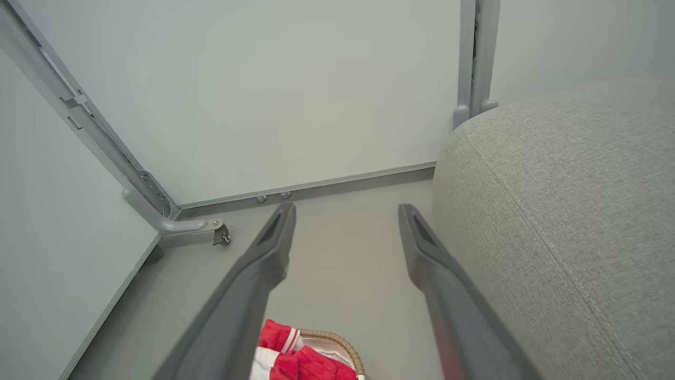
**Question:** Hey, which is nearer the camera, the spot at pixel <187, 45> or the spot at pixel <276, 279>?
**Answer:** The spot at pixel <276, 279>

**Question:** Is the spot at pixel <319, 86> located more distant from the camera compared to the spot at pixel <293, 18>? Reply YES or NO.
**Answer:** YES

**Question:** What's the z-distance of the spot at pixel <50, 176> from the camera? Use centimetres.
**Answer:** About 54.2 centimeters

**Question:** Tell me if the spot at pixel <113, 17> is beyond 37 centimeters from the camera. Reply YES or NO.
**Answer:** YES

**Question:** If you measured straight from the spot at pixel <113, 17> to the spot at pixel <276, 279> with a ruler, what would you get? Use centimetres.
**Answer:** About 77.5 centimeters

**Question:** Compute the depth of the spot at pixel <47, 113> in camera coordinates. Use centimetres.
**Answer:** About 55.0 centimeters

